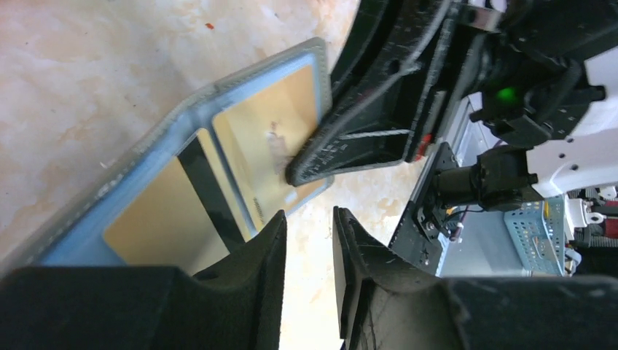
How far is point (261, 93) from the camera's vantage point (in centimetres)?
13.6

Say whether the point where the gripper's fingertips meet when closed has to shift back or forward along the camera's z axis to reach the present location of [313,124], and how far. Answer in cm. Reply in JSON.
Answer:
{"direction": "forward", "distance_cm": 2.0}

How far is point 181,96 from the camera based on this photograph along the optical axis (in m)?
0.24

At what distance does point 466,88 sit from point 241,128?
0.15m

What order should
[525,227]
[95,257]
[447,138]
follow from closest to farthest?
[95,257]
[447,138]
[525,227]

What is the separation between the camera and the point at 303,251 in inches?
12.22

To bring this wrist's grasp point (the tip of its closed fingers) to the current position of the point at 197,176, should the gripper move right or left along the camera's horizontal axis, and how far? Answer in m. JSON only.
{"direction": "left", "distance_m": 0.045}

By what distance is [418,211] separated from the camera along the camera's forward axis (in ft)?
1.53

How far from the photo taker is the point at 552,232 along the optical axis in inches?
34.48

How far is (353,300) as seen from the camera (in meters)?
0.10

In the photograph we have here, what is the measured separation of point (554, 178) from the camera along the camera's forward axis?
0.39 meters

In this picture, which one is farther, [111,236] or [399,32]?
[399,32]

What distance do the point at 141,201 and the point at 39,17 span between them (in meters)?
0.18

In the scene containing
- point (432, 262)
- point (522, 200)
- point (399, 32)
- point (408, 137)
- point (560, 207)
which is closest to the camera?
point (399, 32)

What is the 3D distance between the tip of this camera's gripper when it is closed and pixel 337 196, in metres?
0.21

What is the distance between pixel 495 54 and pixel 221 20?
223 mm

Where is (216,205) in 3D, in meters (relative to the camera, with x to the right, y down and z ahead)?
(-0.042, 0.013, 0.135)

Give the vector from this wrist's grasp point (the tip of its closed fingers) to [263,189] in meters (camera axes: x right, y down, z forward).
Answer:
(-0.026, -0.012, 0.015)

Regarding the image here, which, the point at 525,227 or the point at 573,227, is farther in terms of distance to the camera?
the point at 573,227

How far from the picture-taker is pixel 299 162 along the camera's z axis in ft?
0.55

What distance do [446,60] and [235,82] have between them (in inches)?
4.90

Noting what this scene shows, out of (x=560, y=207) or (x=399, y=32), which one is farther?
(x=560, y=207)

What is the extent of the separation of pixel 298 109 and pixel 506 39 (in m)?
0.16

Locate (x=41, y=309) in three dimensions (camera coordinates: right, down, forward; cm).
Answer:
(-2.7, 1.3, 3.1)

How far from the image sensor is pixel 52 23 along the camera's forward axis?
0.19 meters

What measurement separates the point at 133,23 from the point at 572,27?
286 millimetres

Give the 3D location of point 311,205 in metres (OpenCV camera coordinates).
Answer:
(-0.003, 0.032, 0.327)
